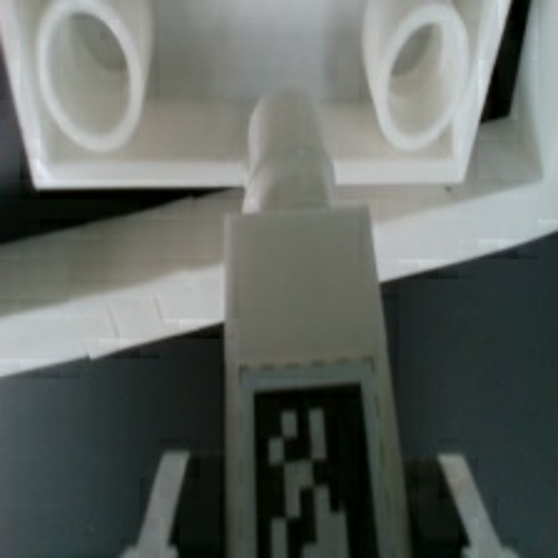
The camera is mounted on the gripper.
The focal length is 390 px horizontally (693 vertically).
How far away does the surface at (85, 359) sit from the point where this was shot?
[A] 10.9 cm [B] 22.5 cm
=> [B] 22.5 cm
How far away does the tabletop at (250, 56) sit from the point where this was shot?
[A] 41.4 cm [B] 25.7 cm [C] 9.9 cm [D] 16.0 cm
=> [D] 16.0 cm
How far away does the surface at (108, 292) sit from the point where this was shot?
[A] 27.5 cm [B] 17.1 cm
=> [B] 17.1 cm
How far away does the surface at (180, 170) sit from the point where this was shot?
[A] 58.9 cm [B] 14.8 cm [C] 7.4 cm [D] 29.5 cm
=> [B] 14.8 cm
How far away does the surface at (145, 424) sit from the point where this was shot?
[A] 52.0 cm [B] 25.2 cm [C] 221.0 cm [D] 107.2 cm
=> [B] 25.2 cm
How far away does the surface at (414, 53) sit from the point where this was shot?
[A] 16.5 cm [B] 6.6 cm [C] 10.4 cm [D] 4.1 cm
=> [A] 16.5 cm
